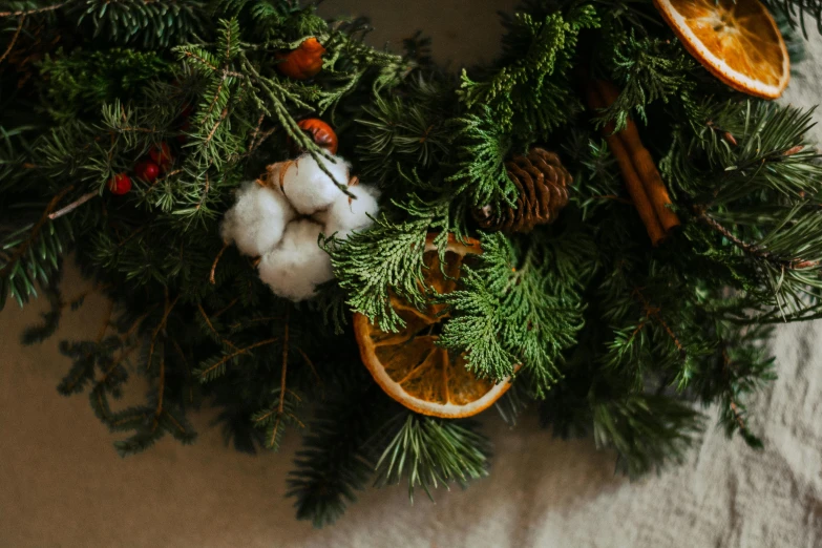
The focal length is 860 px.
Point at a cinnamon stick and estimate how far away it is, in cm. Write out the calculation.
Pixel: (629, 173)
Endpoints: (589, 85), (660, 240)
Size in the image = sqrt((660 - 589)^2 + (240 - 85)^2) = 170 px
Actual size ≈ 6.5 cm
Distance = focal length * actual size / size in the image = 860 * 6.5 / 170 = 32.9 cm
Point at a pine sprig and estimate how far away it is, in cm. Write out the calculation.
Pixel: (434, 455)
Endpoints: (377, 462), (488, 447)
Size in the image = sqrt((488 - 377)^2 + (462 - 447)^2) = 112 px
Actual size ≈ 4.5 cm
Distance = focal length * actual size / size in the image = 860 * 4.5 / 112 = 34.6 cm
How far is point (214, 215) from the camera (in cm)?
31.3
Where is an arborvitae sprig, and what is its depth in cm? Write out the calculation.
Pixel: (521, 306)
Endpoints: (475, 371), (571, 234)
Size in the image = sqrt((571 - 475)^2 + (371 - 234)^2) = 167 px
Actual size ≈ 6.0 cm
Distance = focal length * actual size / size in the image = 860 * 6.0 / 167 = 30.9 cm
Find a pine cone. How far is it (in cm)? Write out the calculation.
Pixel: (531, 193)
Endpoints: (498, 229), (560, 162)
Size in the image = sqrt((560 - 498)^2 + (229 - 162)^2) = 91 px
Actual size ≈ 3.3 cm
Distance = focal length * actual size / size in the image = 860 * 3.3 / 91 = 31.2 cm
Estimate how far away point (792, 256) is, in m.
0.287
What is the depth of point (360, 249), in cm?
29.0
